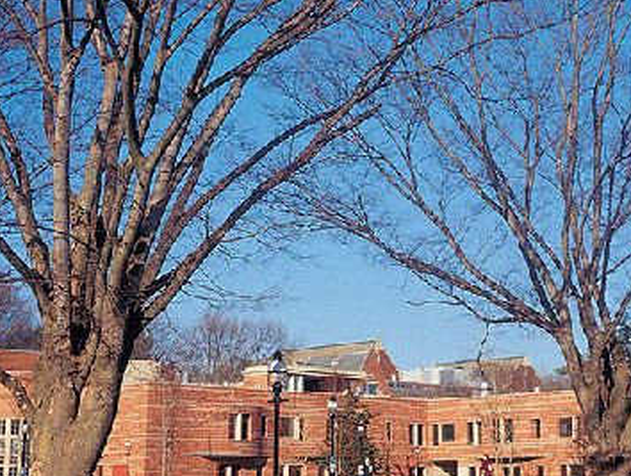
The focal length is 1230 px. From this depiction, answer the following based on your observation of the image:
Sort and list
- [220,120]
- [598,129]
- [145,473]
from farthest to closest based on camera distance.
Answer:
[145,473], [598,129], [220,120]

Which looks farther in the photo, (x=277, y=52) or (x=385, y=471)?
(x=385, y=471)

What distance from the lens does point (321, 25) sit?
1873 centimetres

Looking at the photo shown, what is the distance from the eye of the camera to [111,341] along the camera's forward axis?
1848 centimetres

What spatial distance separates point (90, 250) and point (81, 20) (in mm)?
4252

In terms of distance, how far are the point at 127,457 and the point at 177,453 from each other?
9.36 ft

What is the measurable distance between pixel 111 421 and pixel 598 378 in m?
11.9

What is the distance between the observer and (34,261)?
19018 millimetres

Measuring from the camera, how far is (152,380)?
69090 mm

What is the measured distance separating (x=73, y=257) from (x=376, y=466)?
58.2 metres

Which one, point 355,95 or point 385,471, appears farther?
point 385,471

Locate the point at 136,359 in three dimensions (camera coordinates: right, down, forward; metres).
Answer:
(-10.70, 7.24, 74.04)

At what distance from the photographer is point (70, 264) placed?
18.9m

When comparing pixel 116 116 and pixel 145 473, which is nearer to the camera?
pixel 116 116

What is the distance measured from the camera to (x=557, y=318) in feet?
85.8

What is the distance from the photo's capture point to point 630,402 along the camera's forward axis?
27952 millimetres

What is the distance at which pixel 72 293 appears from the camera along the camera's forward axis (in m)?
18.7

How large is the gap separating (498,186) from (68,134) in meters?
10.3

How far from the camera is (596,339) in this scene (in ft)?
85.3

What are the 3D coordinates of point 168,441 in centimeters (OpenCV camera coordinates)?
(-813, 1126, 6860)

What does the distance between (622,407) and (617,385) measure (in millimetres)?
529

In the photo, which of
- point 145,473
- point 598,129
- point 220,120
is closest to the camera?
point 220,120

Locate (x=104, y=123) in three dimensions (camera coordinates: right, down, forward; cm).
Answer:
(-325, -176, 1904)
